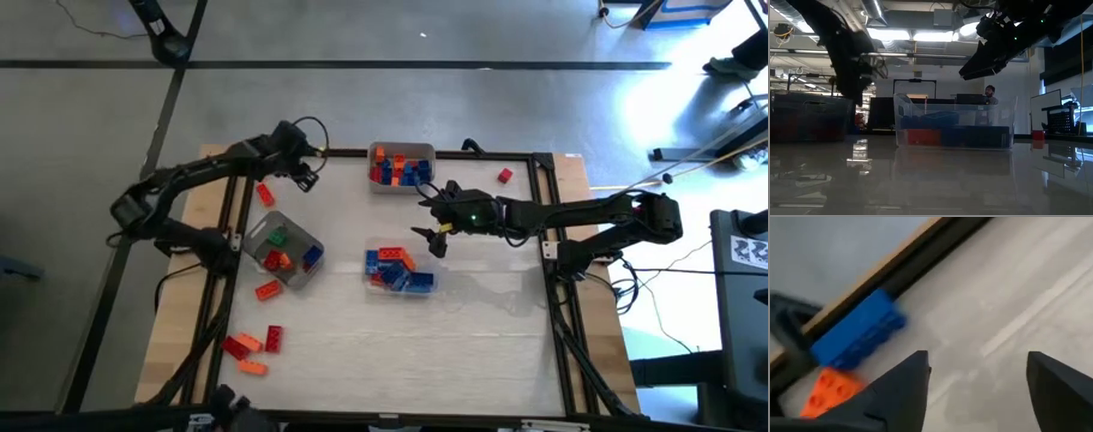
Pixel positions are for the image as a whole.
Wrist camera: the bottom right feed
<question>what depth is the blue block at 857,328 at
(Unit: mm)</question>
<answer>197</answer>
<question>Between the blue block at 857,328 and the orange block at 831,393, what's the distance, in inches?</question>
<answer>2.1</answer>
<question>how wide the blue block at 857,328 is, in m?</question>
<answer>0.033</answer>
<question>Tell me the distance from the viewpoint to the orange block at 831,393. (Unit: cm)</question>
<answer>20.5</answer>
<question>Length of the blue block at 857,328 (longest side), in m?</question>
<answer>0.067</answer>
